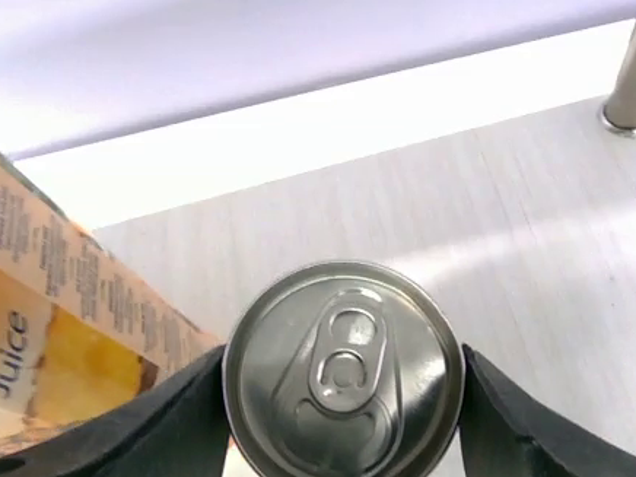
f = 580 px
The real-world distance between point 496,215 and point 372,315 is approximately 18.7 cm.
Seen from the camera, point 527,247 lies at a depth of 28.4 cm.
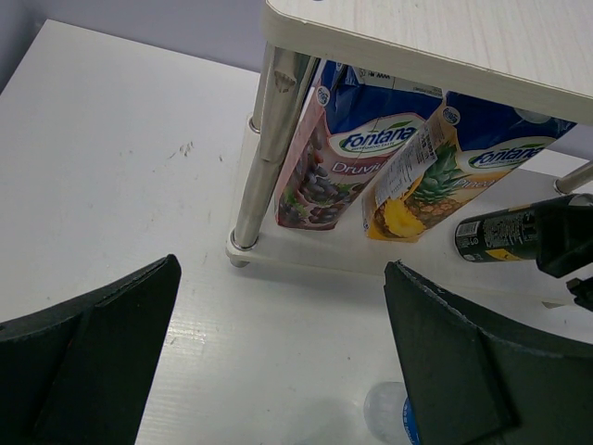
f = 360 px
The real-world distance between point 536,150 and point 235,235 is approximately 27.8 cm.
Seen from the camera, point 499,24 lies at a depth of 17.3 cm.
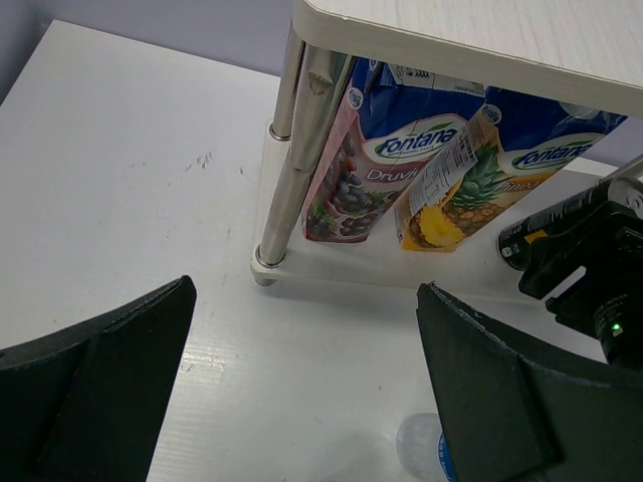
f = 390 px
The real-world distance between point 133,82 and point 124,156 is approximately 12.0 cm.
Seen from the camera, point 133,82 lies at a depth of 52.8 cm.
